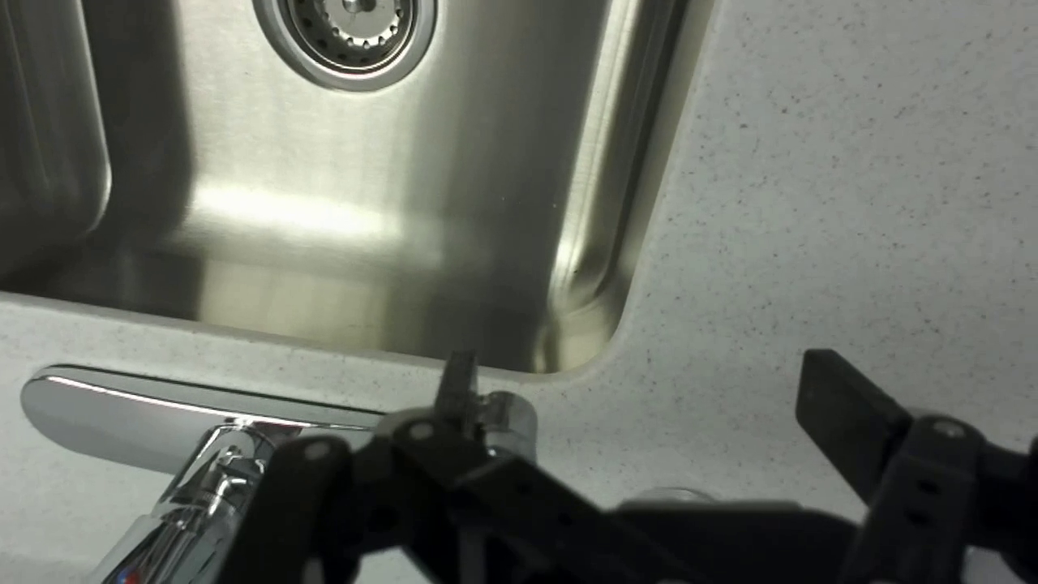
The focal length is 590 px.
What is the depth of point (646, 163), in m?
0.37
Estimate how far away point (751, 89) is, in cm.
25.1
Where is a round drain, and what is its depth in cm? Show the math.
Position in the image: (351, 43)
Edge pixels: (274, 45), (427, 45)
Span in the image = 427 - 274 = 153 px
Real span ≈ 10.3 cm
Depth = focal length × real span / span in the image = 590 × 10.3 / 153 = 39.7 cm
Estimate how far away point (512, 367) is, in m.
0.36
